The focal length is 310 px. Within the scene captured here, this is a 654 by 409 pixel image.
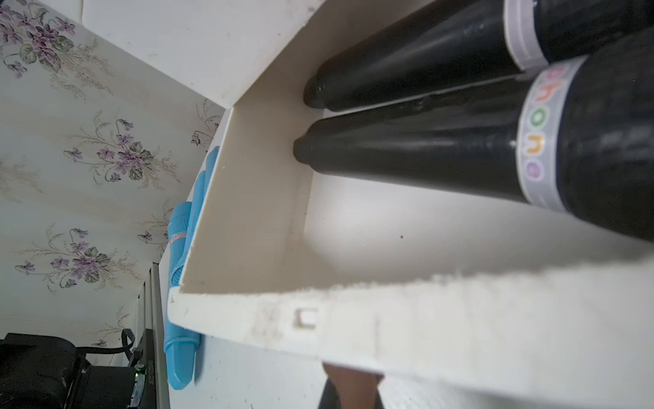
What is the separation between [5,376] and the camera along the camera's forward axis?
31.1 centimetres

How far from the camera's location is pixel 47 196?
572mm

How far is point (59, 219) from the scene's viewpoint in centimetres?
58.5

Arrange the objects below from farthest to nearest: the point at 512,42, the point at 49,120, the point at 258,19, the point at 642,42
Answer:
the point at 49,120
the point at 258,19
the point at 512,42
the point at 642,42

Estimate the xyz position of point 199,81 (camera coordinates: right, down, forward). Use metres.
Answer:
(-0.063, -0.056, 0.160)

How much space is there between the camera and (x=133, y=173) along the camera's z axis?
623 millimetres

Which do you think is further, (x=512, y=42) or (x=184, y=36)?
(x=184, y=36)

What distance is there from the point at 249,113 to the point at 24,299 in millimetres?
670

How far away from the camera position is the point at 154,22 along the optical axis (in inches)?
5.40

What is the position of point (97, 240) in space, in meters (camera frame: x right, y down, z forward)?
(-0.436, 0.066, 0.617)

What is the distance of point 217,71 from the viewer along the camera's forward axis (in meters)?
0.152

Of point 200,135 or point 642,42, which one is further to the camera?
point 200,135

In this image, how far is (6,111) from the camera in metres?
0.530

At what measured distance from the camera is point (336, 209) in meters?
0.175

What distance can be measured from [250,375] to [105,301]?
22.57 inches

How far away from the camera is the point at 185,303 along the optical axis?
0.142 m

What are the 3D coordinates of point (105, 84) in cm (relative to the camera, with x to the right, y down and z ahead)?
(-38.9, -19.7, 58.0)

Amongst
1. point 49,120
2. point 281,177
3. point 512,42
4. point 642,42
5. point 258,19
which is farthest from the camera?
point 49,120

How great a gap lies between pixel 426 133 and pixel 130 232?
2.263 ft

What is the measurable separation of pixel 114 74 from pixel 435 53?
2.139 ft

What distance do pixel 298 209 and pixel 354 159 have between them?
0.076 meters

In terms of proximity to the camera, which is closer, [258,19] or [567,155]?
[567,155]

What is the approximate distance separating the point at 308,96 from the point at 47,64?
593 mm
